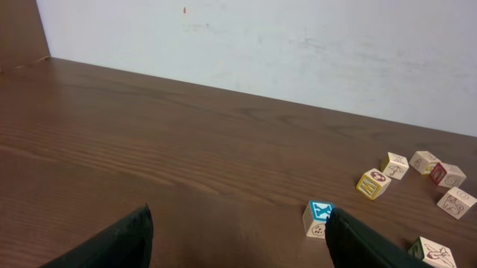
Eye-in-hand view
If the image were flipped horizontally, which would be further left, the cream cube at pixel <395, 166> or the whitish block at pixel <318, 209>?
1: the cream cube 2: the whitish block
1
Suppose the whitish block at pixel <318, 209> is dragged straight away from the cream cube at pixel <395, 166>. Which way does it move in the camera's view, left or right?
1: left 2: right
1
